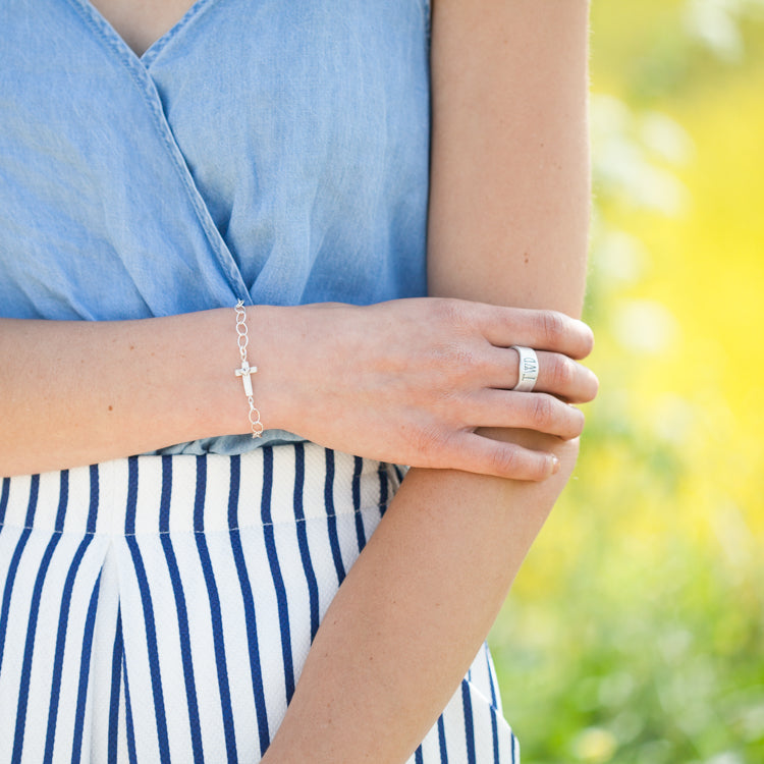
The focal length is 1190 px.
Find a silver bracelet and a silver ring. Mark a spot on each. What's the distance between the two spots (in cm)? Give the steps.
Silver bracelet: pixel (247, 369), depth ≈ 51.6 cm
Silver ring: pixel (527, 369), depth ≈ 52.5 cm
Offset in the image plane ≈ 12.2 cm
Depth offset = 52.5 - 51.6 = 0.9 cm
Distance = √(offset in the image plane² + depth offset²) = √(12.2² + 0.9²) = 12.2 cm
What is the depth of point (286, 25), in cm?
53.0
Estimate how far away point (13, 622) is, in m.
0.525
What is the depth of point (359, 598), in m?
0.512
